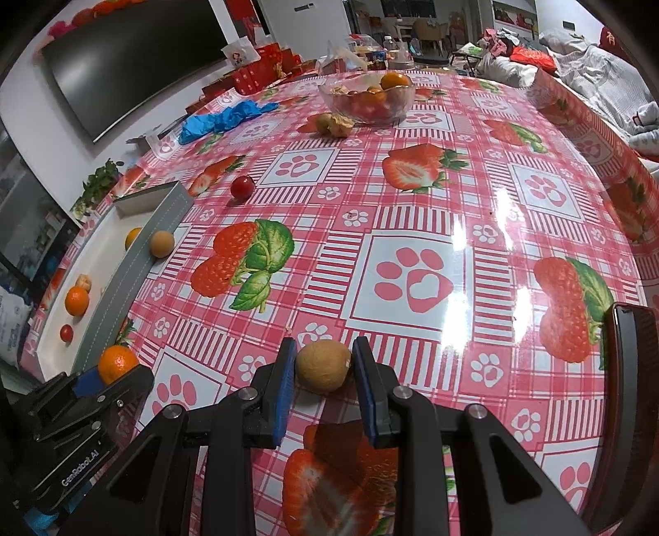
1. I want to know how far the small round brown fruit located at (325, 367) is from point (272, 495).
Looks like 8.0 centimetres.
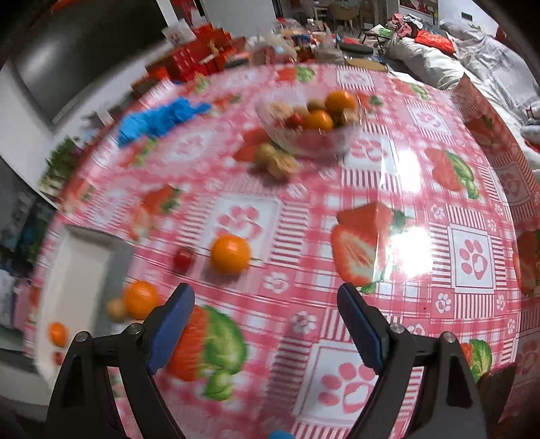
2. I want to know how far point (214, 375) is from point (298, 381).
Looks like 6.9 centimetres.
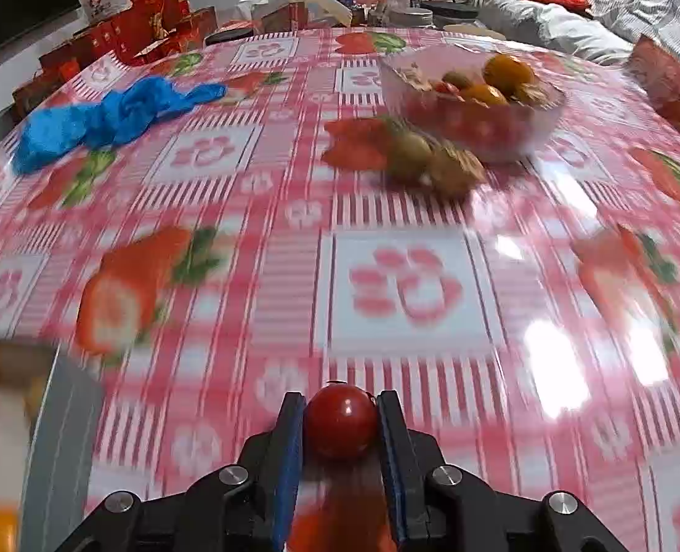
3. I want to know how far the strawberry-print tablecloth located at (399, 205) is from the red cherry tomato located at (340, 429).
Looks like 12.5 centimetres.
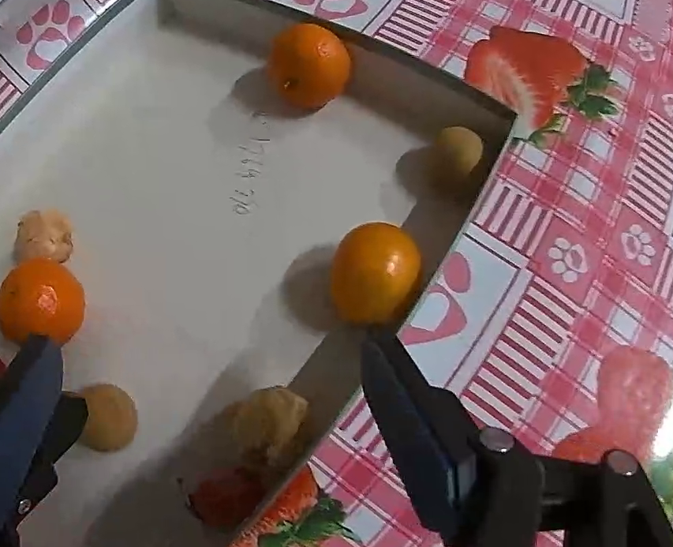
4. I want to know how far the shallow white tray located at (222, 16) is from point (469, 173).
Looks like 15.1 centimetres.
